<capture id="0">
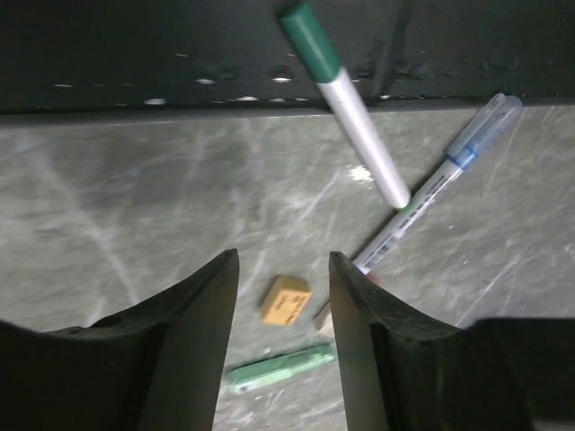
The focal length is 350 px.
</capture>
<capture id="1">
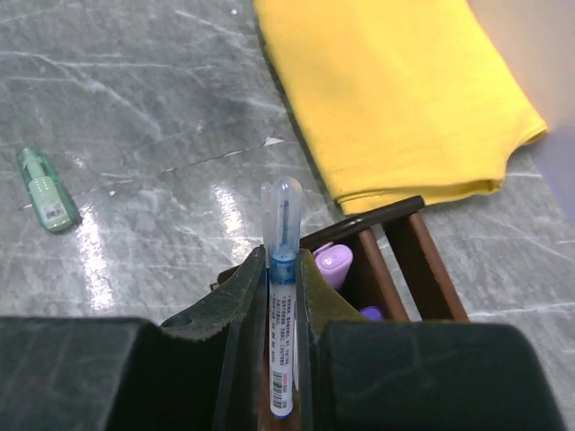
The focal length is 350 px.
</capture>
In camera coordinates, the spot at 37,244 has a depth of 30cm.
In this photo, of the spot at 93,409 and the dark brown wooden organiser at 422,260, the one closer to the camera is the spot at 93,409.
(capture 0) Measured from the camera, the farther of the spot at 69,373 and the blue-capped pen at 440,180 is the blue-capped pen at 440,180.
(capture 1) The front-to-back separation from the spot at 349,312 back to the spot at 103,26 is 30cm.
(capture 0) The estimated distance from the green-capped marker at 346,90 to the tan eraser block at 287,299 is 13cm.
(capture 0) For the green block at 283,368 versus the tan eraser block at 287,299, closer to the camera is the tan eraser block.
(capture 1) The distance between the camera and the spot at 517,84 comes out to 40cm.
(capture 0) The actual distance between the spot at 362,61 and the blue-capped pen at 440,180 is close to 8cm.
